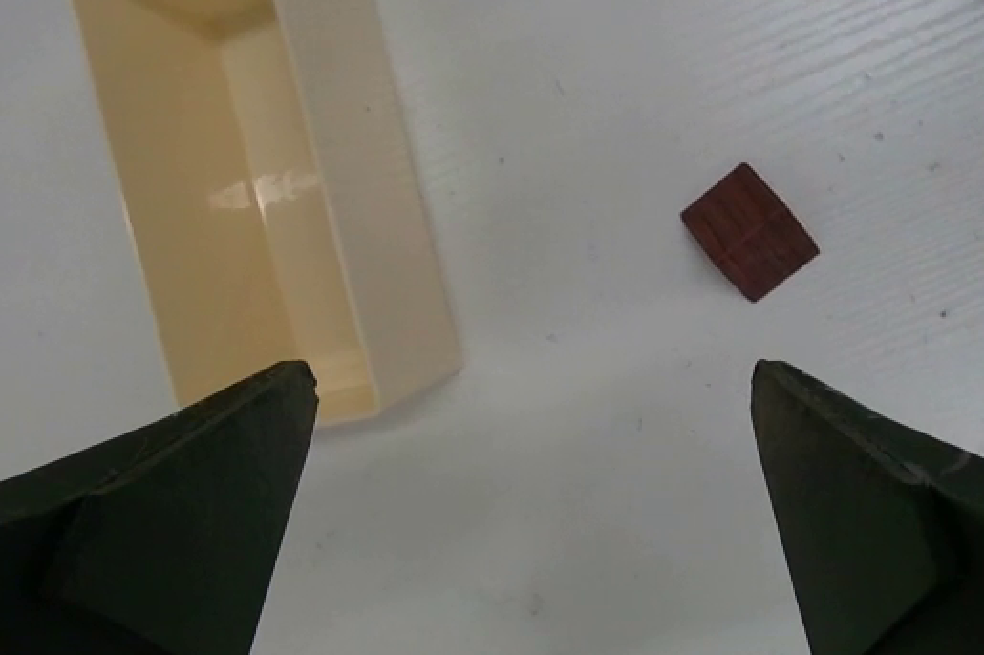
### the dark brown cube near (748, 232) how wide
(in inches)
Around 1.5 in.

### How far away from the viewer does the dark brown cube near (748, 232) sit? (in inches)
Around 9.6 in.

